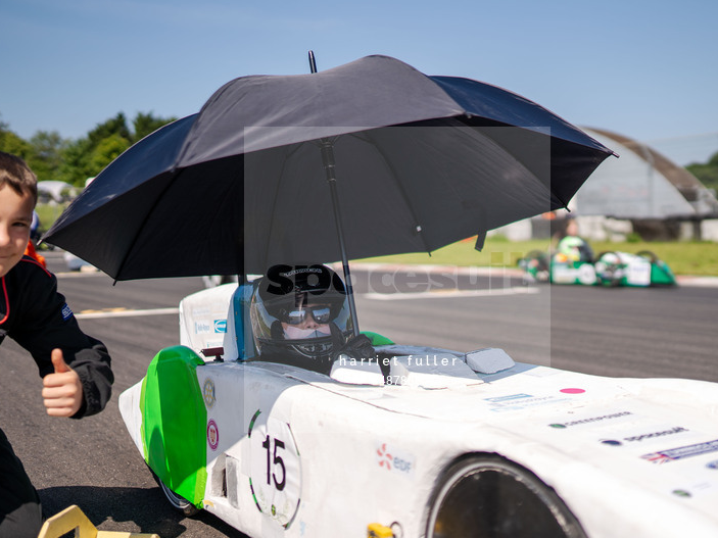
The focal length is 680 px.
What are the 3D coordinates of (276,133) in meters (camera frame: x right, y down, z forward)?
(-0.28, -0.45, 2.29)

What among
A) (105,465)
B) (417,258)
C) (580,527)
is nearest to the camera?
(580,527)

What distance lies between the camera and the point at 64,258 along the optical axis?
2612cm

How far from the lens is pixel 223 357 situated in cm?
367

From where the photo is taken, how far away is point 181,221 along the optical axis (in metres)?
3.45

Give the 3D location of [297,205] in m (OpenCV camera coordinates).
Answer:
(-0.35, -0.36, 3.88)

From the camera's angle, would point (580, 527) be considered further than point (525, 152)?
No

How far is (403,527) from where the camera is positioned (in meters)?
2.02

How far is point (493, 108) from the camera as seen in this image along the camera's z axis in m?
2.52

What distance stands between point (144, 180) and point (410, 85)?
99 centimetres

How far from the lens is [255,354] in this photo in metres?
3.51

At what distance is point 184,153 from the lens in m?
2.31

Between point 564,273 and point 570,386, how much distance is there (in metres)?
13.1

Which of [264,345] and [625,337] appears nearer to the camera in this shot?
[264,345]

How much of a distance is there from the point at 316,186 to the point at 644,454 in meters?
2.47

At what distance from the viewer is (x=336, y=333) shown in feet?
11.5

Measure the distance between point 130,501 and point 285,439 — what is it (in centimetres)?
143

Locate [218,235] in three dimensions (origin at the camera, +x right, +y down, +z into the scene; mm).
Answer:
(-753, -180, 3685)

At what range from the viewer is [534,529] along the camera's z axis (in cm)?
167

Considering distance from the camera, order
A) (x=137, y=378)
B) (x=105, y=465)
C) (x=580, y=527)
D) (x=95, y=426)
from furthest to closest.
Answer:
1. (x=137, y=378)
2. (x=95, y=426)
3. (x=105, y=465)
4. (x=580, y=527)

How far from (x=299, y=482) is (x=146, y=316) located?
28.0ft

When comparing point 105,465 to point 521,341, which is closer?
point 105,465

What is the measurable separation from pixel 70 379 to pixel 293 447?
808mm
